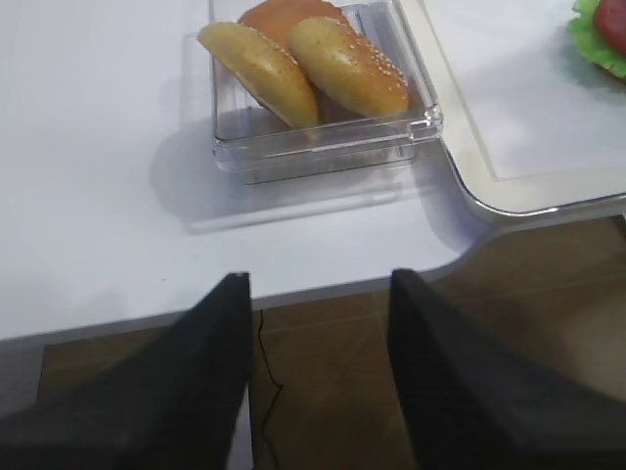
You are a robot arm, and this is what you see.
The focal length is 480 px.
Could you tell me how far apart the point at (539, 314) and the point at (548, 355) really are?
Options: 95 mm | 813 mm | 398 mm | 194 mm
95 mm
Can you see whether the bun box at pixel (323, 147) or the point at (548, 355) is farther from the camera?
Options: the point at (548, 355) | the bun box at pixel (323, 147)
the point at (548, 355)
Which sits closer to the camera, the point at (602, 35) or the point at (539, 314), in this frame?
Options: the point at (602, 35) | the point at (539, 314)
the point at (602, 35)
depth from camera for the point at (258, 141)
Options: 477 mm | 290 mm
290 mm
What distance is there between the point at (590, 262) and the bun box at pixel (323, 147)?
Options: 1139 mm | 2187 mm | 593 mm
1139 mm
So how far away from us is the point at (8, 326) in this picture?
Options: 415 mm | 283 mm
283 mm
camera distance: the point at (590, 262) less than the point at (188, 276)?
Options: No | Yes
No
If you stretched a string from the point at (258, 141) straight to the point at (602, 35), how long would it be?
Options: 169 mm | 272 mm
272 mm
